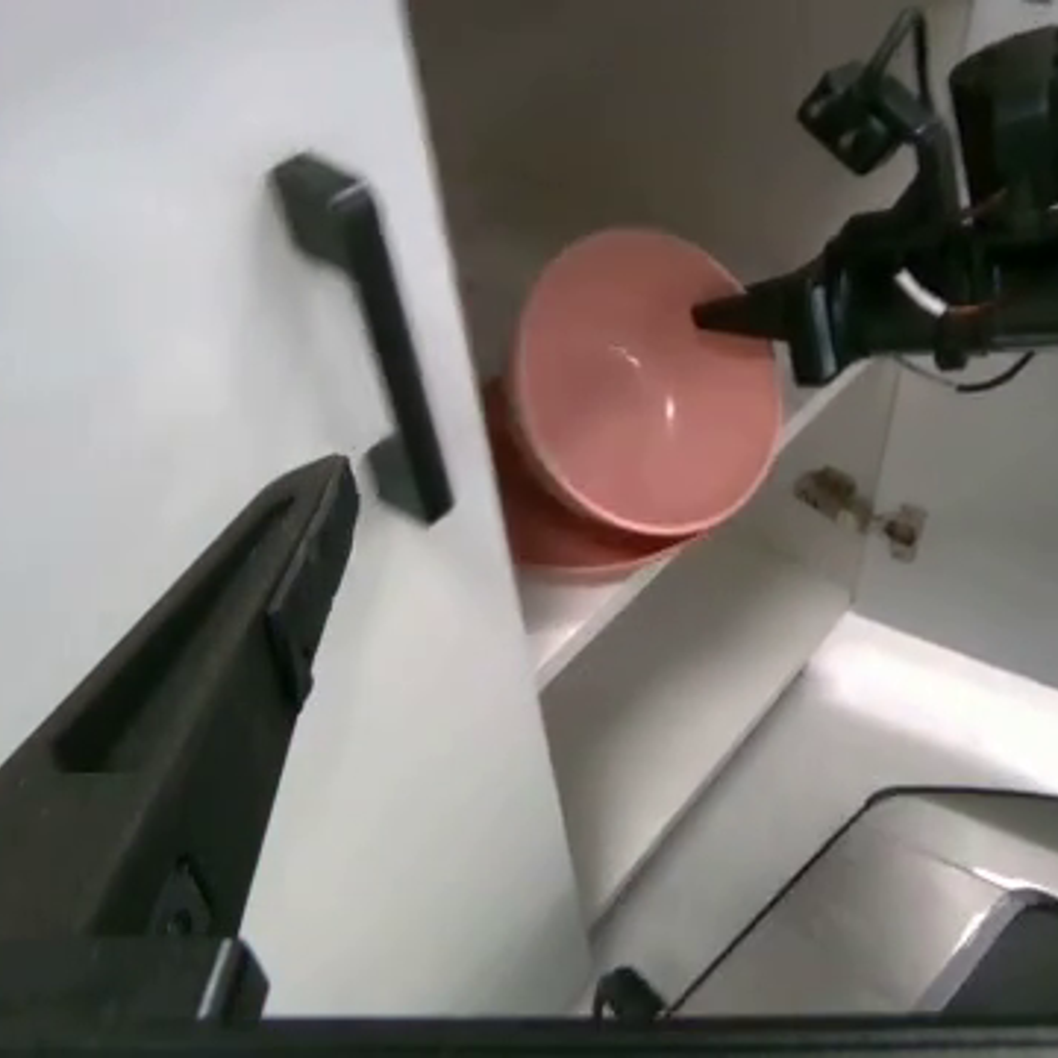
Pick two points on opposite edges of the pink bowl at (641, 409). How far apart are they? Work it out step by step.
Physical size ≈ 15.1 cm
Edges: (615, 524), (681, 238)
Size in pixels = sqrt((681 - 615)^2 + (524 - 238)^2) = 294 px
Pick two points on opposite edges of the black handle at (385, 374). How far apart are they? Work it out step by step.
Physical size ≈ 10.4 cm
Edges: (310, 154), (435, 518)
Size in pixels = sqrt((435 - 310)^2 + (518 - 154)^2) = 385 px
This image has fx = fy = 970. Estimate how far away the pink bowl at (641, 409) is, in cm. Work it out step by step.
Depth = focal length * physical size / size in pixels = 970 * 15.1 / 294 = 49.8 cm
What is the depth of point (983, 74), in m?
0.37
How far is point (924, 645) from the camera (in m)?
0.97
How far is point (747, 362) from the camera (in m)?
0.51
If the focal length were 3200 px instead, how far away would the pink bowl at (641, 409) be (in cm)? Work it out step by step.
Depth = focal length * physical size / size in pixels = 3200 * 15.1 / 294 = 164.4 cm
